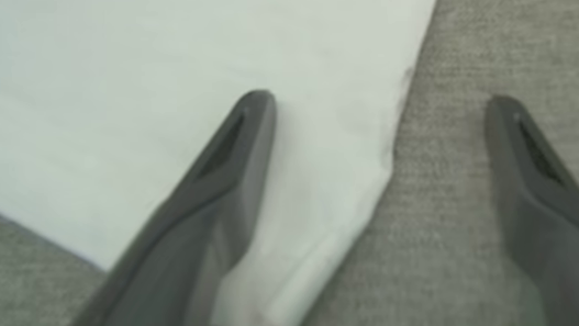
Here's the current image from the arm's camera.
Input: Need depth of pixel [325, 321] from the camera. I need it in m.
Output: ~0.088 metres
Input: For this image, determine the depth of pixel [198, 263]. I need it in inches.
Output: ~3.0 inches
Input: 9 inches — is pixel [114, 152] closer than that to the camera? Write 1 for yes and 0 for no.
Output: 1
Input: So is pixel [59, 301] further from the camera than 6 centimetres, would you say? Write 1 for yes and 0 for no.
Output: 1
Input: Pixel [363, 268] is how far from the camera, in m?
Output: ~0.090 metres
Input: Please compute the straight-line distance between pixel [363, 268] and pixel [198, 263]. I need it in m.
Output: ~0.027 metres
